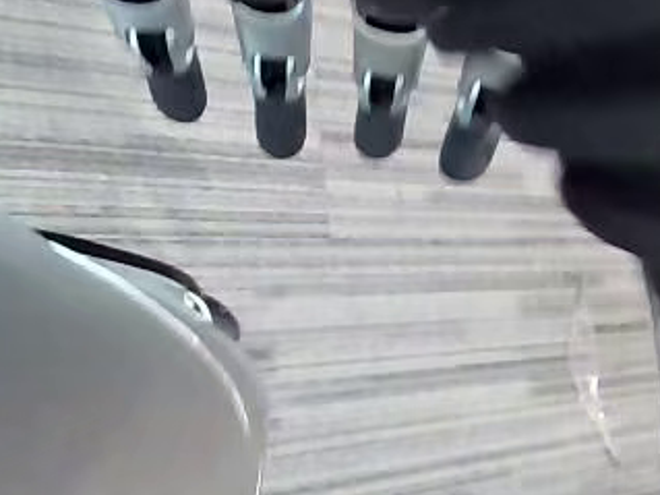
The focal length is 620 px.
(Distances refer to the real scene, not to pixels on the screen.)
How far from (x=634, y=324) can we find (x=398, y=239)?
0.355 m

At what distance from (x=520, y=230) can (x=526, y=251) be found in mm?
26

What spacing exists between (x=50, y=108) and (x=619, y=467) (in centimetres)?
72.3

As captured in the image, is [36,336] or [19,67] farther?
[19,67]

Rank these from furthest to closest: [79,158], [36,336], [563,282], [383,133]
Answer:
[563,282], [79,158], [383,133], [36,336]

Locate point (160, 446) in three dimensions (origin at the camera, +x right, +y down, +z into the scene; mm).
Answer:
(-51, 61, 198)

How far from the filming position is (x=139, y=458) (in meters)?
0.191

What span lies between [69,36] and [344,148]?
0.274 meters

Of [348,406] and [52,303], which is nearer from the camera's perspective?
[52,303]

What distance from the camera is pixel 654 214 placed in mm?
97

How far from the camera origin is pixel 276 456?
0.588 metres

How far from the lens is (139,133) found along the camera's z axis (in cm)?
60.3

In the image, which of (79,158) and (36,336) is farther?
(79,158)

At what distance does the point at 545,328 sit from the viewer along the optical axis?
72.4 centimetres

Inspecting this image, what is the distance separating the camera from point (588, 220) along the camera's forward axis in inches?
4.23

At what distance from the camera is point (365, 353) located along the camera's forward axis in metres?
0.637

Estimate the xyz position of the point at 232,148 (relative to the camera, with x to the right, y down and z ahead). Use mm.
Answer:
(-94, -97, 632)

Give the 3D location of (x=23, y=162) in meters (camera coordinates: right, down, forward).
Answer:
(-0.255, -0.071, 0.564)

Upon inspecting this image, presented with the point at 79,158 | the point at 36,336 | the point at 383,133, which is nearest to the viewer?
the point at 36,336

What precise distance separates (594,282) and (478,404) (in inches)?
9.27

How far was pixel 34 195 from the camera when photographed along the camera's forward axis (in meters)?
0.562

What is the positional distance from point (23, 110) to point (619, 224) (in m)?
0.576

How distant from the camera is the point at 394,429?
63.2 centimetres
